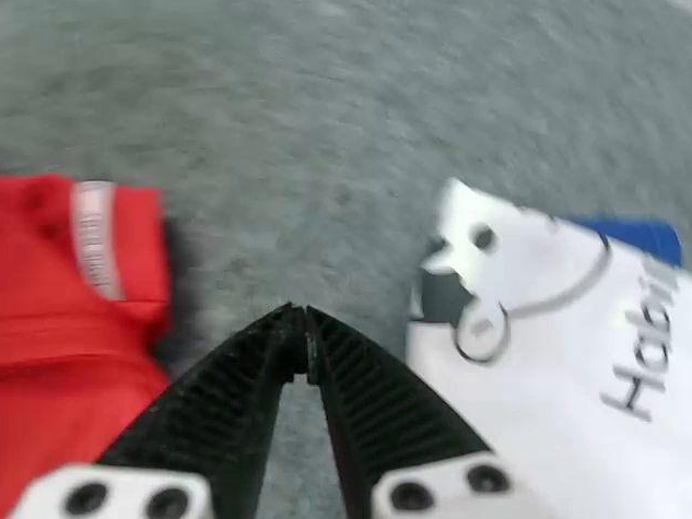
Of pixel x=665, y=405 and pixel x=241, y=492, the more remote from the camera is pixel x=665, y=405.
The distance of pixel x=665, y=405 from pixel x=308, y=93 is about two hundred five millimetres.
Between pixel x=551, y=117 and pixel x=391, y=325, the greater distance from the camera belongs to pixel x=551, y=117.
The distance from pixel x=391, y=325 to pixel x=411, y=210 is fifty-eight millimetres.
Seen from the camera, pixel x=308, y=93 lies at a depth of two hundred forty-five millimetres.
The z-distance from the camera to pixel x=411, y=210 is two hundred forty-three millimetres.
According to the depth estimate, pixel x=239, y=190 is two hundred twenty-four millimetres from the camera.
